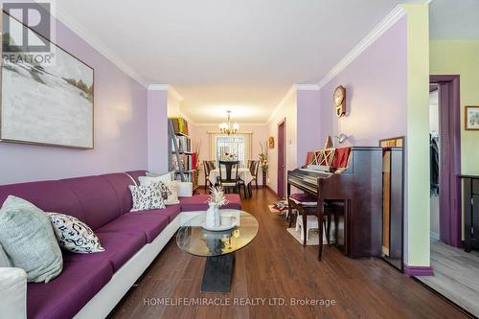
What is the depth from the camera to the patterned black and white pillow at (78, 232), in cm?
130.4
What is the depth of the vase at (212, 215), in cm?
188.4
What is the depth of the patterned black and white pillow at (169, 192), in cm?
287.3
